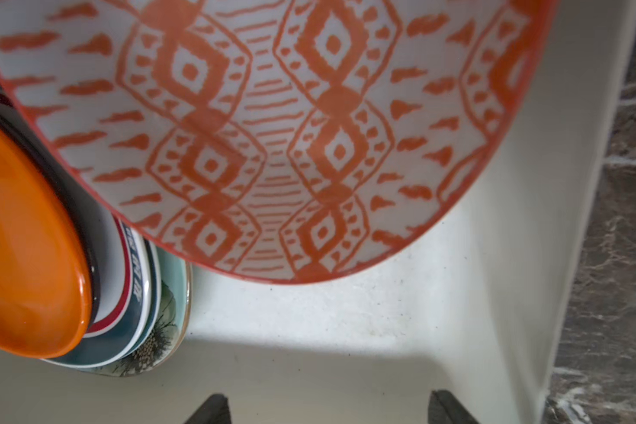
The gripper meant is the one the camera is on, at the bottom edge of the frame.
Question: My fingers vs the orange plate at column 0, row 258: how far apart, left to right?
Answer: For the orange plate at column 0, row 258: 19.6 centimetres left.

Question: How far does the TCP still need to travel forward to reach the level of the orange plate at column 0, row 258?
Answer: 9.2 centimetres.

